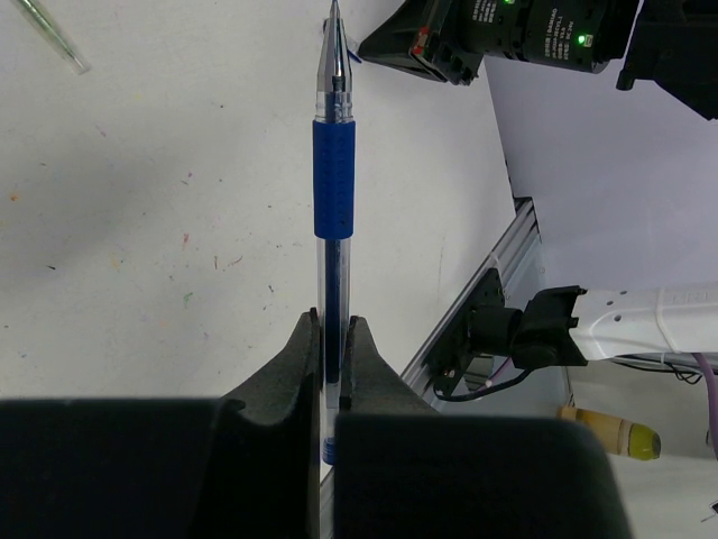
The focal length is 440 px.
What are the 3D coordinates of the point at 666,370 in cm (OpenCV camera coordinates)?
(52.5, 16.5, 73.7)

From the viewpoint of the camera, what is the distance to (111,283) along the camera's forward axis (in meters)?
0.26

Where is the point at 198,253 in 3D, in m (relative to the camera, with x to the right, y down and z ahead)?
(-0.108, -0.013, 0.296)

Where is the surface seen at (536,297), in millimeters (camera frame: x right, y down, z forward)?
(213, 29, 521)

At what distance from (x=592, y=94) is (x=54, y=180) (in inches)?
25.84

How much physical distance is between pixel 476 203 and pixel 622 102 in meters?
0.24

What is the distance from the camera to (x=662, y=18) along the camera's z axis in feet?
0.80

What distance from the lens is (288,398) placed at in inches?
3.17

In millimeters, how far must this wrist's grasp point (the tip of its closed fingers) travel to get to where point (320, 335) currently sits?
26

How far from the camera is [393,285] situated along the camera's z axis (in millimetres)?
465

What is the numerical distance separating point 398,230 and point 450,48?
185 millimetres

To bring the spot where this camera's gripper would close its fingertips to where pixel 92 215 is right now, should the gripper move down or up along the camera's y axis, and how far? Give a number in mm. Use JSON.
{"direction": "up", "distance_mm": 50}

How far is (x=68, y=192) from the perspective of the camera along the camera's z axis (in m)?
0.24

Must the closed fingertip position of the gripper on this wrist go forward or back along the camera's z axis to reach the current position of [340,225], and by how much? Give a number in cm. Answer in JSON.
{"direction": "back", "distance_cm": 4.0}

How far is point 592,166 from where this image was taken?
66.8 cm

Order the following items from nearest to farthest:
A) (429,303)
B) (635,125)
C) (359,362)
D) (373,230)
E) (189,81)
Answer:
(359,362), (189,81), (373,230), (429,303), (635,125)

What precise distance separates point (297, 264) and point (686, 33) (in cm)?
29.0

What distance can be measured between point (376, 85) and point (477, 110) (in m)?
0.22

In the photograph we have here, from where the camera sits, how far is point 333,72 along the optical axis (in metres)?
0.09

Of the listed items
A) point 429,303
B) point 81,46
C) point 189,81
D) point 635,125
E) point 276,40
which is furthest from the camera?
point 635,125

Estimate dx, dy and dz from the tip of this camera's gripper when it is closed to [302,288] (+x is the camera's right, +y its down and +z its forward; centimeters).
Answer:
(-4.0, -0.5, 21.8)

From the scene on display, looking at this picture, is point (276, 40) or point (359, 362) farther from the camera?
point (276, 40)

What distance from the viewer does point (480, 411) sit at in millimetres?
638

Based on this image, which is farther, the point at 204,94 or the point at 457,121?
the point at 457,121

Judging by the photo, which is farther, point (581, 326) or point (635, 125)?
point (635, 125)

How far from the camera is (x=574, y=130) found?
0.65m

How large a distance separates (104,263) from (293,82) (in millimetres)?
201
